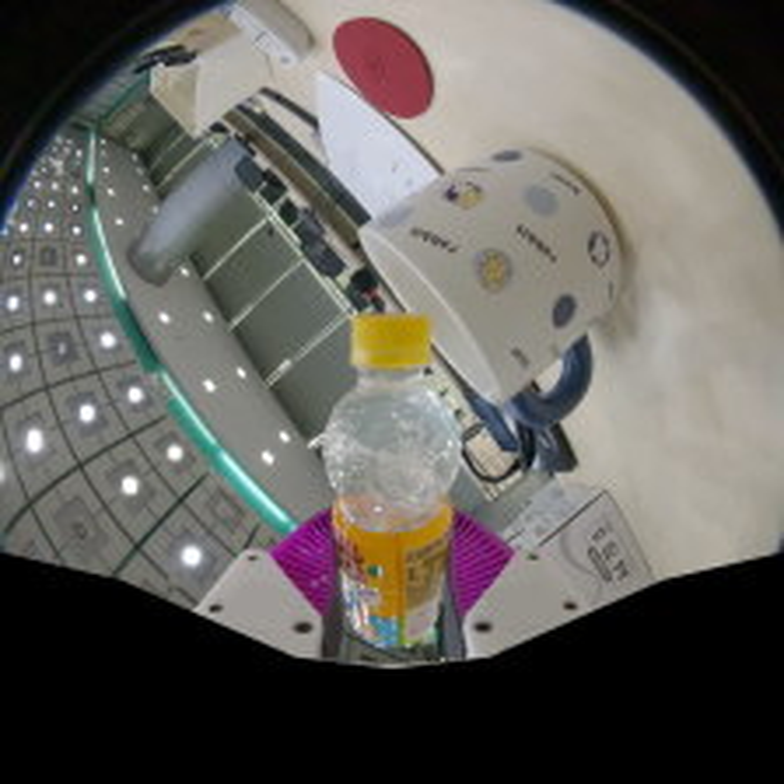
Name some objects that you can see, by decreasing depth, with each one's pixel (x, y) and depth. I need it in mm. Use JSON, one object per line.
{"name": "gray cylinder", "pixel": [180, 225], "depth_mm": 2937}
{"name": "white cardboard box", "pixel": [579, 530], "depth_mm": 271}
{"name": "white paper", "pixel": [365, 152], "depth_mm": 216}
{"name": "white mug", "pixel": [509, 257], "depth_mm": 79}

